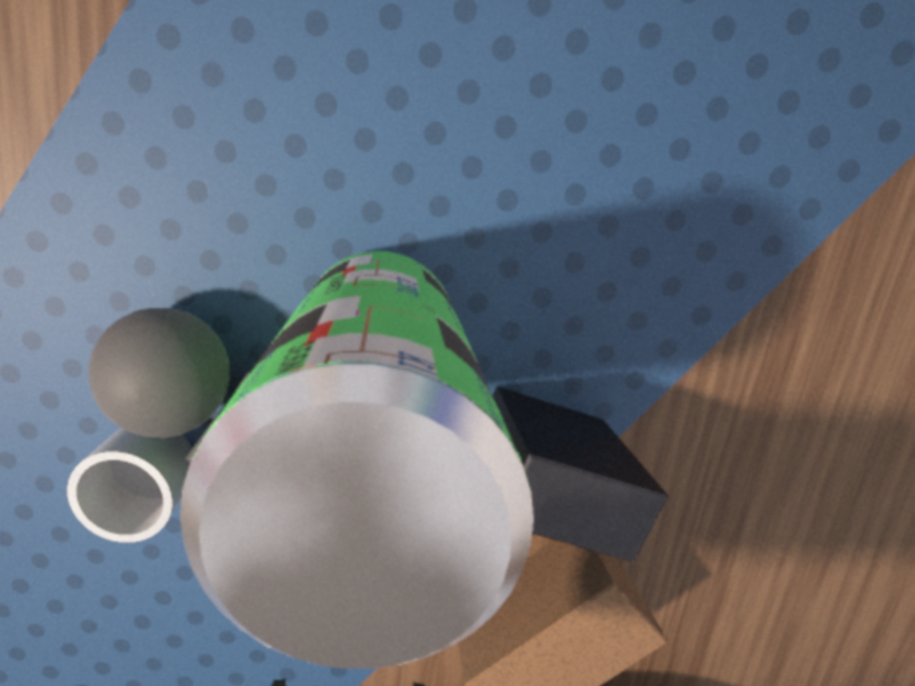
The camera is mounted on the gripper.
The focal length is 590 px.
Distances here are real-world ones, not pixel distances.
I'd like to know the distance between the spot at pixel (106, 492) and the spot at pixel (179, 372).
Approximately 7 cm
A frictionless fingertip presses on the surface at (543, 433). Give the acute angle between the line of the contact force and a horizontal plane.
Approximately 0 deg
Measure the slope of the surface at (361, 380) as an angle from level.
Approximately 45 deg
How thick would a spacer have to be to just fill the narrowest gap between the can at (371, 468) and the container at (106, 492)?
Approximately 6 cm
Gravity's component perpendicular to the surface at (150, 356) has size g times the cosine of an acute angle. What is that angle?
Approximately 35 deg
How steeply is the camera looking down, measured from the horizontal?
Approximately 73 deg
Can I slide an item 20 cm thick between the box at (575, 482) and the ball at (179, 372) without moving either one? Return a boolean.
False
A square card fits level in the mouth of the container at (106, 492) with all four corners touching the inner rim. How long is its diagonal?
Approximately 3 cm
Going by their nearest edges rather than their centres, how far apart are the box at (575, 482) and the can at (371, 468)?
Approximately 2 cm
